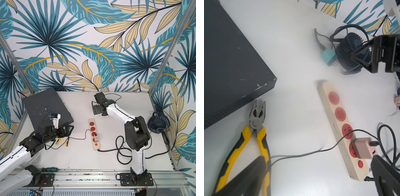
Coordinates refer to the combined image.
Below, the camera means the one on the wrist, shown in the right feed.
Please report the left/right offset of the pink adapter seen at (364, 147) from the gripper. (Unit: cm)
Right: 10.6 centimeters.

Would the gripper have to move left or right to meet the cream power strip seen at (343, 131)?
Right.

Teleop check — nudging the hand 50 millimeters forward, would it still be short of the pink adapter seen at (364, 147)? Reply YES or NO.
YES.

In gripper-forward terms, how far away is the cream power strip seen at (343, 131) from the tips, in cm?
15.3 centimeters.

